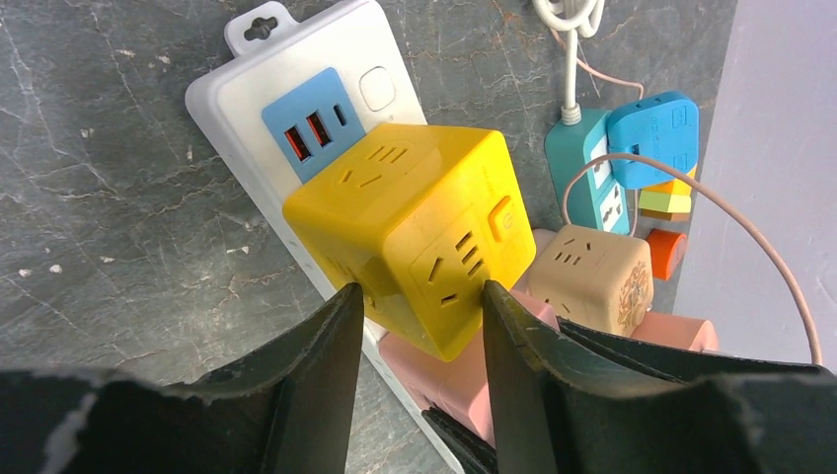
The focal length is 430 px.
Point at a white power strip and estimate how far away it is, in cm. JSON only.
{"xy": [312, 84], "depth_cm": 14.9}
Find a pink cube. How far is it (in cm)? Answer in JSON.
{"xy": [443, 384], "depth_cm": 16.9}
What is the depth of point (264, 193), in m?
0.153
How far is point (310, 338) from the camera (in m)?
0.093
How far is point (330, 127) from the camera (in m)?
0.158
